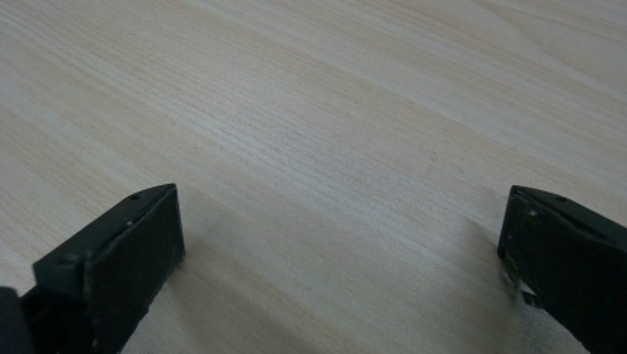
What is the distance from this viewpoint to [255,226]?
0.102 m

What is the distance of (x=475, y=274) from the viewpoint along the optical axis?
96 millimetres

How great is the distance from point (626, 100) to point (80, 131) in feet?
0.666

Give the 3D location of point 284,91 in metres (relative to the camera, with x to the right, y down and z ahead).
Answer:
(-0.011, -0.033, 0.125)

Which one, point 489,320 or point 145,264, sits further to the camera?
point 489,320

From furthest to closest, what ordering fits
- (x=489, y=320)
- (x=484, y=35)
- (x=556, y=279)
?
(x=484, y=35) → (x=489, y=320) → (x=556, y=279)

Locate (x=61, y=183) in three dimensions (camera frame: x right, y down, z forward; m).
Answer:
(-0.084, 0.002, 0.108)

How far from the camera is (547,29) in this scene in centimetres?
14.1

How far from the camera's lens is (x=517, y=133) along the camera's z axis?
11.8cm

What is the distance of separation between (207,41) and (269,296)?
0.348 feet

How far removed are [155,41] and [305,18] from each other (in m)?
0.064

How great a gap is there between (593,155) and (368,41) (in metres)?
0.092

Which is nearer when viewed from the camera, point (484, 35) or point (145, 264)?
point (145, 264)

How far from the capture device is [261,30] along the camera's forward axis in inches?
5.51

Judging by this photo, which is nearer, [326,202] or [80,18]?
[326,202]

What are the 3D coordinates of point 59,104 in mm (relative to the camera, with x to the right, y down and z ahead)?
(-96, -27, 122)

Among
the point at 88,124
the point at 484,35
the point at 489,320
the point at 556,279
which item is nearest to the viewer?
the point at 556,279

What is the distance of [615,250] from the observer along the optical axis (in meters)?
0.056

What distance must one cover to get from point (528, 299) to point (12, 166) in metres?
0.169

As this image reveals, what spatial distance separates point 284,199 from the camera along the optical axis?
0.106 metres

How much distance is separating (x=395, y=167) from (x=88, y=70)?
0.126 m

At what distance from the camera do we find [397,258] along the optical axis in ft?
0.320

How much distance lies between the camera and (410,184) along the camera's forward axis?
10.8cm
